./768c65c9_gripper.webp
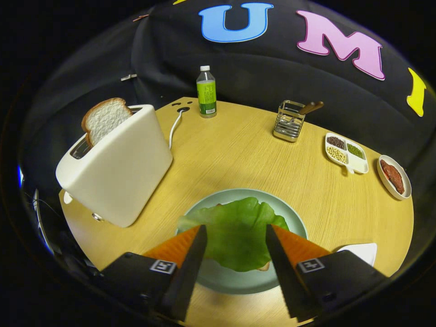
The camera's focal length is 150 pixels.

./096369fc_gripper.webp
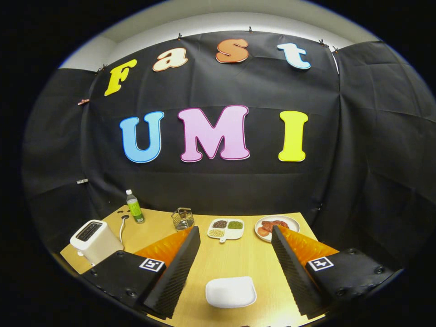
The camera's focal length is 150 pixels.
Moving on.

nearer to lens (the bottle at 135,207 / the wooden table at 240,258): wooden table
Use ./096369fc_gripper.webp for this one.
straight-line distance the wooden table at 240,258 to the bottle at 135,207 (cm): 57.3
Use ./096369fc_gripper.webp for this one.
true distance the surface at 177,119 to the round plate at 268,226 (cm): 74.8
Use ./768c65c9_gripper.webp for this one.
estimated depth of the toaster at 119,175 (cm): 18.6
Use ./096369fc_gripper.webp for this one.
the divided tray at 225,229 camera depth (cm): 60.2
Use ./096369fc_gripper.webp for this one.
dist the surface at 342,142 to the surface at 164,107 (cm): 107.0
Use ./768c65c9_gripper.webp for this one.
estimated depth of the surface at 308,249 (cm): 7.5
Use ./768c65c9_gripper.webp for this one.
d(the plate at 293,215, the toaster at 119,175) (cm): 28.0
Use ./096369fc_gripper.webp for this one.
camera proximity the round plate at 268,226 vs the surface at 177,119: round plate at 268,226
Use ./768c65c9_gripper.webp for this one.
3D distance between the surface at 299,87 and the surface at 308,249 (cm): 58.3
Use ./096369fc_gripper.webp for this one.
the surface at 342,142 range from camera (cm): 66.1
